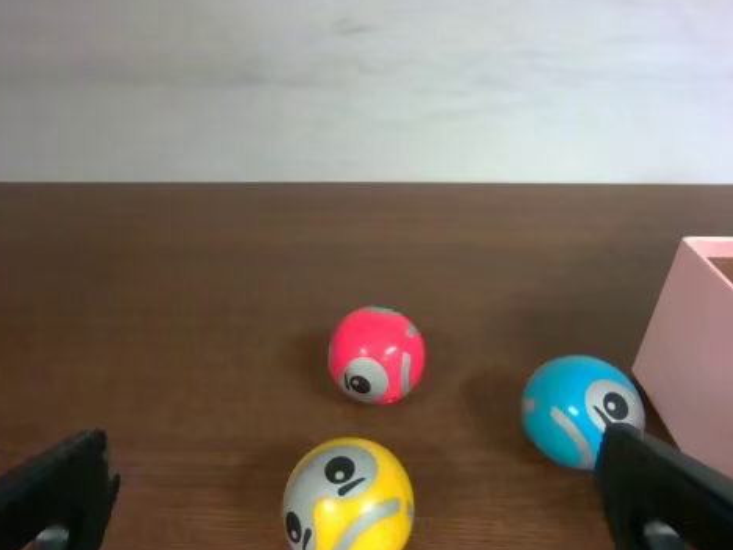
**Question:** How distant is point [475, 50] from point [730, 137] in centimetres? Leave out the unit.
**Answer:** 31.2

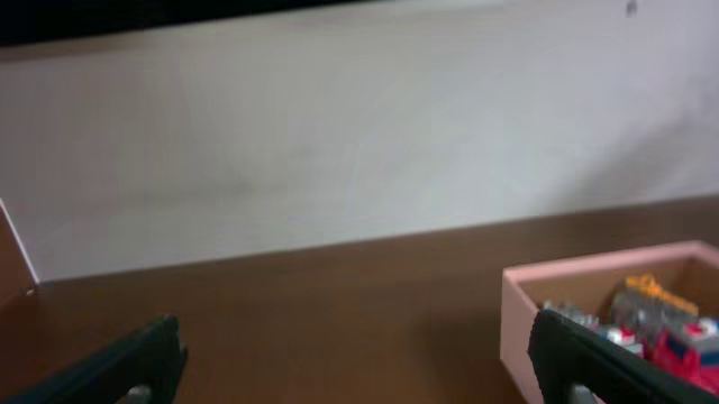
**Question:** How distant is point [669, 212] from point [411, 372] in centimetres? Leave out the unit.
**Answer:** 56.4

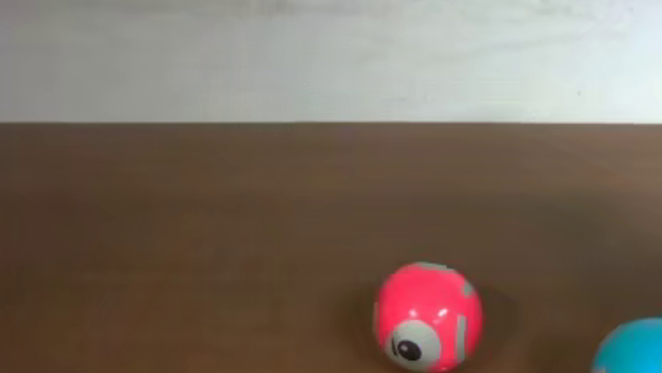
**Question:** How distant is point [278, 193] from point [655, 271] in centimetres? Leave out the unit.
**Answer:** 30.5

